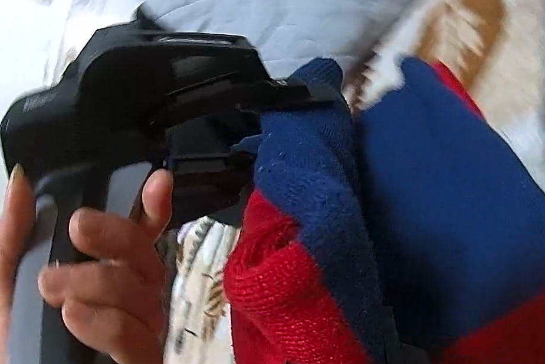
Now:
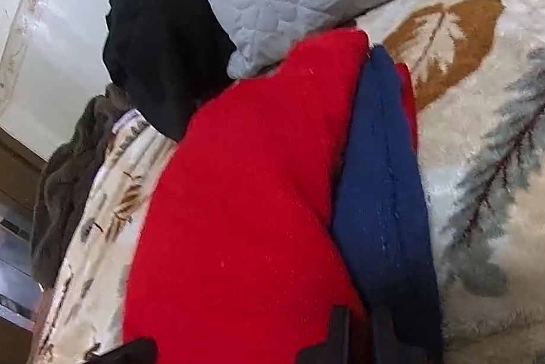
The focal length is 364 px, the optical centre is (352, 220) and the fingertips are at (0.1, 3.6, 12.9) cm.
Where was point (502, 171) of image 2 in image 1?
out of view
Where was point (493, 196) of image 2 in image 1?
out of view
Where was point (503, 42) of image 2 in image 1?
[511, 3]
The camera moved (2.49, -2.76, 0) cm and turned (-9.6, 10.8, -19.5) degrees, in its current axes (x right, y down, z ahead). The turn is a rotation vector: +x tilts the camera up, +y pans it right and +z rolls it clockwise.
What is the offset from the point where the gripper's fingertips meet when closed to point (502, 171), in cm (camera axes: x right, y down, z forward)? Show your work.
Same point in image 1: out of view, so can't triangulate
Estimated depth ≈ 15.6 cm
Right of the camera ≈ 6.9 cm
Down from the camera ≈ -2.3 cm
From the fingertips = (right, down, depth) - fingertips = (6.9, -2.3, 15.6) - (0.1, 3.6, 12.9) = (6.8, -5.9, 2.7) cm
If I closed now, would that point be between the fingertips? no
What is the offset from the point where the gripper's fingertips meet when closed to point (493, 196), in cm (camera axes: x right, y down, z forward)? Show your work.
Same point in image 1: out of view, so can't triangulate
Estimated depth ≈ 15.2 cm
Right of the camera ≈ 6.2 cm
Down from the camera ≈ -1.1 cm
From the fingertips = (right, down, depth) - fingertips = (6.2, -1.1, 15.2) - (0.1, 3.6, 12.9) = (6.1, -4.7, 2.3) cm
If I closed now, would that point be between the fingertips? no
